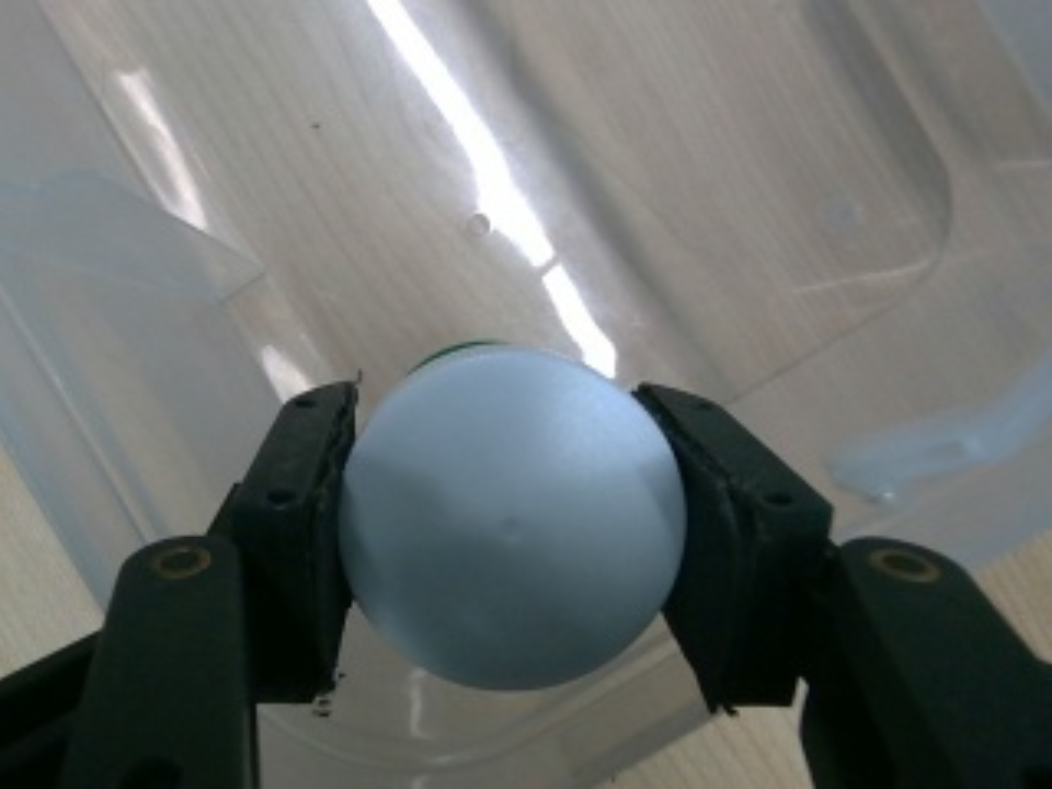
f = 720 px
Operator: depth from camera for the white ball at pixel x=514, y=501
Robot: Roughly 7.9 cm
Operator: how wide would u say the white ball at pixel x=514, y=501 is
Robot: Roughly 3.9 cm
